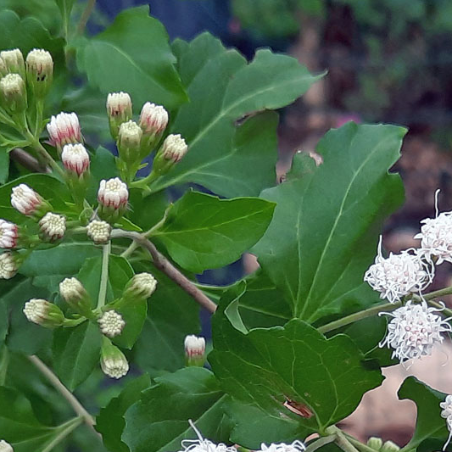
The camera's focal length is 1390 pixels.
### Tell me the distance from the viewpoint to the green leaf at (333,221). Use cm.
19.4 centimetres

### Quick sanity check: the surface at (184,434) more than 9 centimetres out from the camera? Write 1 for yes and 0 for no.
1

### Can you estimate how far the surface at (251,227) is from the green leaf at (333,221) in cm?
1.3 centimetres

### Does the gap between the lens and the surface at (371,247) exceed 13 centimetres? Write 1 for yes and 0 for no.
1

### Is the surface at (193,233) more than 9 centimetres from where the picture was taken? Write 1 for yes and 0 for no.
1

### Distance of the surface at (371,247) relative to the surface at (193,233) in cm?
2.5 centimetres

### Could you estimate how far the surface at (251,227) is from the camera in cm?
18.8 centimetres

